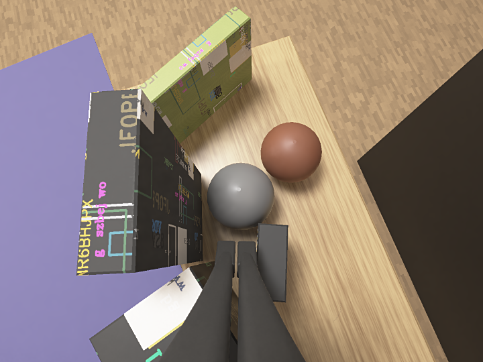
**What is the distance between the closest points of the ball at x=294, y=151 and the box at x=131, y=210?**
~4 cm.

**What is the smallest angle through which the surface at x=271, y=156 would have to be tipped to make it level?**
~51°.

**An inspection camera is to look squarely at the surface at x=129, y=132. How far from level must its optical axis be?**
~90°.

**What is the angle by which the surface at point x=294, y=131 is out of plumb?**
~68°.

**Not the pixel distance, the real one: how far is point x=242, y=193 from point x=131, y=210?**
~8 cm.

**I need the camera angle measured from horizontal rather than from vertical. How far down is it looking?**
~76°.

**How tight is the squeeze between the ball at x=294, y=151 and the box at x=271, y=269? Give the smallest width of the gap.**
~3 cm.

